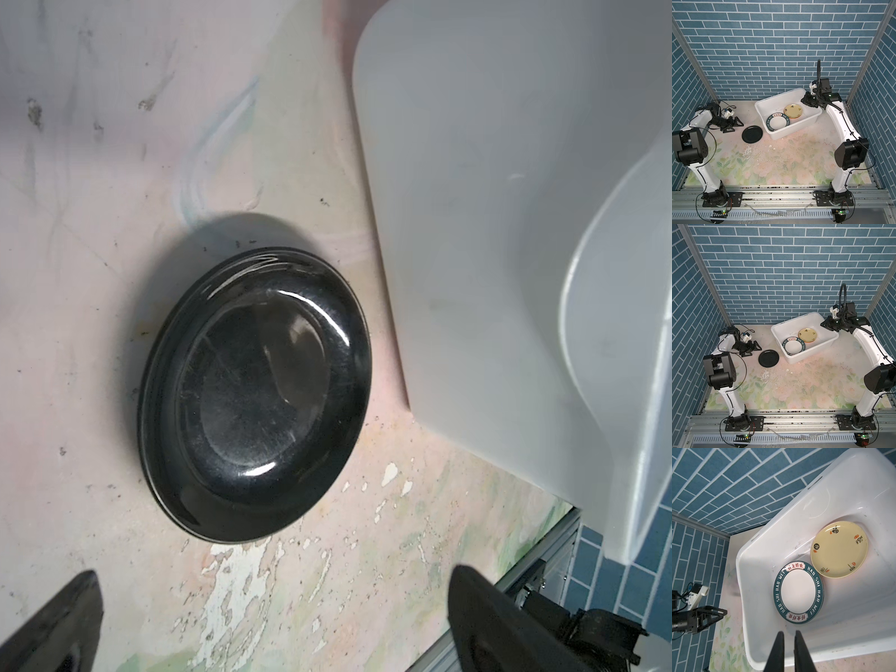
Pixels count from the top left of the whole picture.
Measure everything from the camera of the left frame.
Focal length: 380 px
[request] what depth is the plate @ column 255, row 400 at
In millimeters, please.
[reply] 199 millimeters
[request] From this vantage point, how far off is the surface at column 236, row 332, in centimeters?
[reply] 18.1 centimeters
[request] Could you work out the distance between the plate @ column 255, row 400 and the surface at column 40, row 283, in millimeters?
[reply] 112 millimeters
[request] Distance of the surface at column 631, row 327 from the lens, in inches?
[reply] 6.5 inches
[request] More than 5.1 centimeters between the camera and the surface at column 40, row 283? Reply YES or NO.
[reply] YES
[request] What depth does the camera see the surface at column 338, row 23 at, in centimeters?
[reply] 21.2 centimeters
